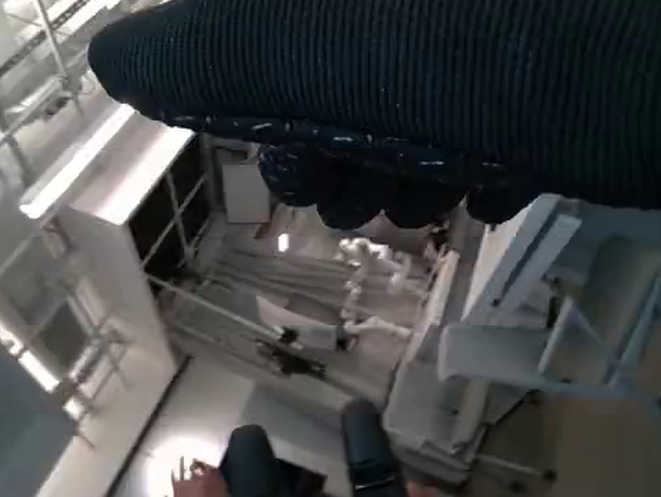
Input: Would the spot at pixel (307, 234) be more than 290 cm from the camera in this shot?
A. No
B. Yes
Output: B
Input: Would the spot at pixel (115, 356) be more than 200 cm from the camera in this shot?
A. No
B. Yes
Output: B
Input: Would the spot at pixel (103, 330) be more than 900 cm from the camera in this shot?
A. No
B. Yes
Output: A
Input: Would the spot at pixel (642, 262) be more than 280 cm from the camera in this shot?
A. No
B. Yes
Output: A
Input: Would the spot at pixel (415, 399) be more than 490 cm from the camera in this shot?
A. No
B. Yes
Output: A
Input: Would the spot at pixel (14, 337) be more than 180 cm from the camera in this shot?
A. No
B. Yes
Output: B
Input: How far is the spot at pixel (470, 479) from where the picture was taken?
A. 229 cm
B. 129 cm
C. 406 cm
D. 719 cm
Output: C
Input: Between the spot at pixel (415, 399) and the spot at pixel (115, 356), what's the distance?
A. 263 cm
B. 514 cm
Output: A
